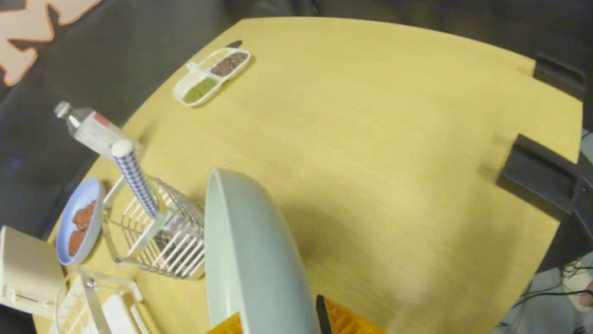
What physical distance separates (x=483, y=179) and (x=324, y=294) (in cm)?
18.3

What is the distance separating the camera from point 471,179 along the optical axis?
8.35 inches

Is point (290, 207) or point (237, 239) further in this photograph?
point (290, 207)

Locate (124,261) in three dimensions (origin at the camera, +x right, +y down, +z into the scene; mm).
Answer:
(-149, 89, 190)

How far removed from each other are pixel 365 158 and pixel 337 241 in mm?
100

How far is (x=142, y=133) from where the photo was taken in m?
0.516

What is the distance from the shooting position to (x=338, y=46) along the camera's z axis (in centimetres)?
40.6

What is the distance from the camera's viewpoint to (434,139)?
25.2 cm

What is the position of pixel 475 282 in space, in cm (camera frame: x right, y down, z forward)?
(13.9, 9.7, 16.2)

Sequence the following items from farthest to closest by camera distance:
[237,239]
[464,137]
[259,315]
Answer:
[464,137]
[237,239]
[259,315]

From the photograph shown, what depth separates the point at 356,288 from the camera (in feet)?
0.657

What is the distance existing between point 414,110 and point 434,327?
0.807ft

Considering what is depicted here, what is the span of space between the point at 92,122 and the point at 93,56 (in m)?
0.378

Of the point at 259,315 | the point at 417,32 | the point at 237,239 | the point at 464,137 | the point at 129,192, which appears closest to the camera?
the point at 259,315

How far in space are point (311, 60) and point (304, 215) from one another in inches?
11.45

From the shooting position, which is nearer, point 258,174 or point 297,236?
point 297,236

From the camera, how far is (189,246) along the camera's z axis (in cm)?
23.8

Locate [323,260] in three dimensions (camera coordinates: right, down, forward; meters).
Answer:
(0.023, 0.093, 0.227)

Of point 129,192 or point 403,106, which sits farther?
point 129,192

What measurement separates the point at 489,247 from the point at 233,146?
0.323m

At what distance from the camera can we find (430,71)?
30.6 cm

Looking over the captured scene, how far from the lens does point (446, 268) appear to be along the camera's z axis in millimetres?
179

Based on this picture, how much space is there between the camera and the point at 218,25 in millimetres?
711
